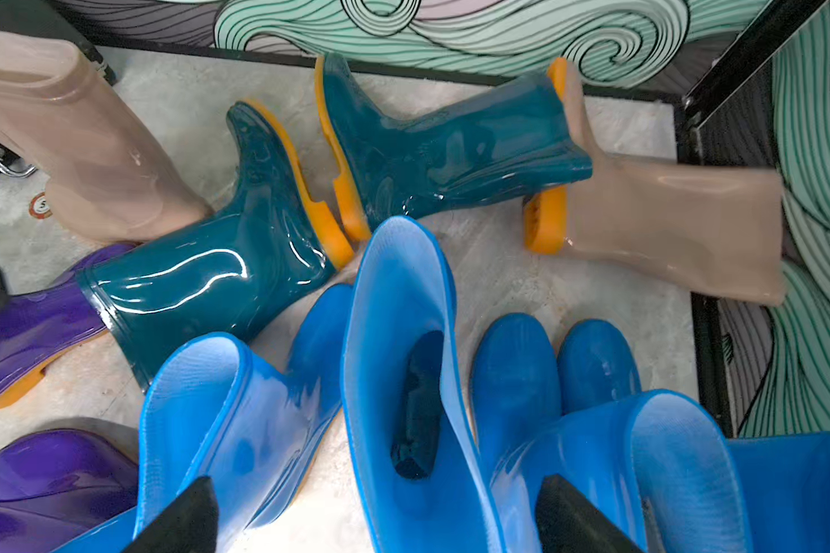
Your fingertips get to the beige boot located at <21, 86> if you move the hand 9.5 inches left, 3.3 inches up and 8.7 inches forward.
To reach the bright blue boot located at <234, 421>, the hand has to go left.
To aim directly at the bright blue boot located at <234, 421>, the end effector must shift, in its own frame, down.
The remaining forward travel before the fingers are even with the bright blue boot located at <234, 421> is 2.7 inches.
